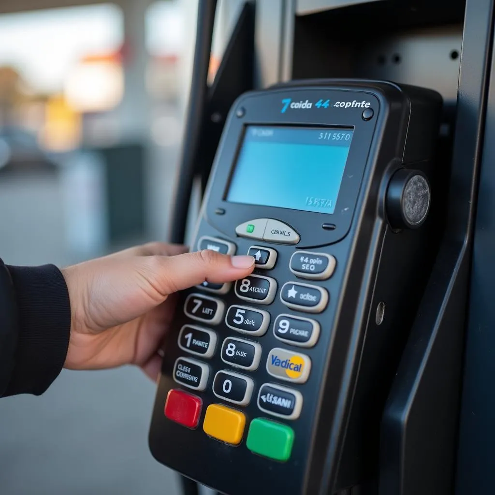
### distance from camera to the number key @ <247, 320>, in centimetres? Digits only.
48

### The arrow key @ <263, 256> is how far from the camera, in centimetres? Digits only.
48

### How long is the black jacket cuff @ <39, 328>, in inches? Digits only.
3

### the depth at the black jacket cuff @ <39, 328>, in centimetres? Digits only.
52

